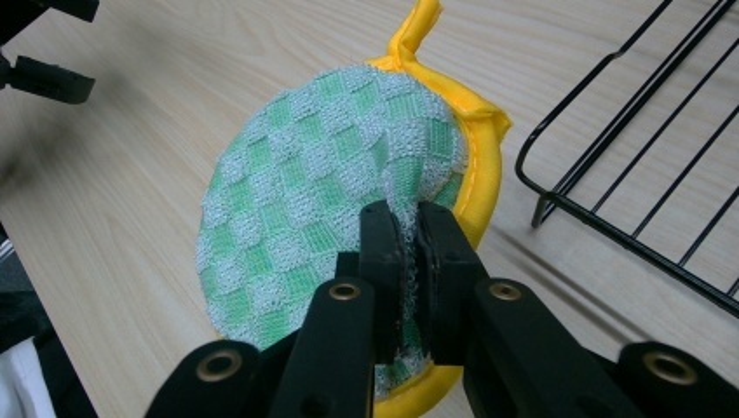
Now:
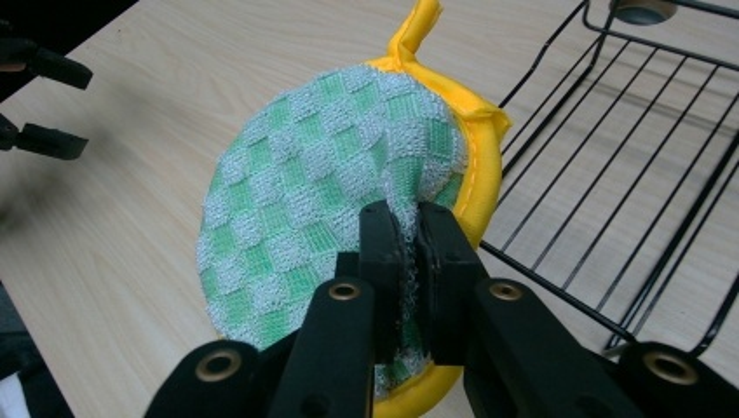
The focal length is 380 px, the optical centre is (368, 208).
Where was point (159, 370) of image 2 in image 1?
[183, 356]
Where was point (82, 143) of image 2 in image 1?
[88, 84]
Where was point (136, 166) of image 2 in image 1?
[154, 115]
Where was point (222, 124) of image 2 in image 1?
[251, 67]
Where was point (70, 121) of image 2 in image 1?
[80, 62]
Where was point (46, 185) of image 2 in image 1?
[55, 135]
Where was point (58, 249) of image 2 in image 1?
[69, 209]
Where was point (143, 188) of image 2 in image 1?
[162, 142]
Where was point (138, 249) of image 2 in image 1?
[157, 213]
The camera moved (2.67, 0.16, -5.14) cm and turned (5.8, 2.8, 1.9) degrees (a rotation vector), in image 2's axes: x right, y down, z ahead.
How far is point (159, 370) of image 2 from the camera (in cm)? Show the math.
In image 1: (183, 356)
Lens distortion: small
With the camera's turn undone = (183, 356) rotated by (-5.8, -2.8, -1.9) degrees = (156, 414)
Disparity in y = 414 - 370 = 44 px
Pixels from centre = 414 - 208 = 206 px
Depth = (focal length * move down - pixels from centre * move ahead) / disparity = (380 * 0.16 - 206 * (-5.14)) / 44 = (60.8 - (-1058.84)) / 44 = 1119.64 / 44 = 25.4 cm
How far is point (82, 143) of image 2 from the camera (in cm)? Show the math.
In image 1: (88, 84)
Lens distortion: small
With the camera's turn undone = (88, 84) rotated by (-5.8, -2.8, -1.9) degrees = (63, 131)
Disparity in x = 63 - 82 = -19 px
Pixels from centre = 63 - 368 = -305 px
Depth = (focal length * move right - pixels from centre * move ahead) / disparity = (380 * 2.67 - (-305) * (-5.14)) / (-19) = (1014.6 - 1567.7) / (-19) = -553.1 / (-19) = 29.1 cm
